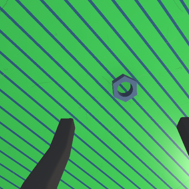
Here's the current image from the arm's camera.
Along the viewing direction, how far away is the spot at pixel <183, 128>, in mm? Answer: 111mm.
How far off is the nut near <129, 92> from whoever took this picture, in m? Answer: 0.171m.
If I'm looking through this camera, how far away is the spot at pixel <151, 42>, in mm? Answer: 159mm.
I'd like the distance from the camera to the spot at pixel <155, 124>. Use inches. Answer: 7.5in.
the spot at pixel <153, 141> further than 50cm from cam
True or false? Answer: False.
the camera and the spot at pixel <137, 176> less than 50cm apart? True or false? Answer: True.
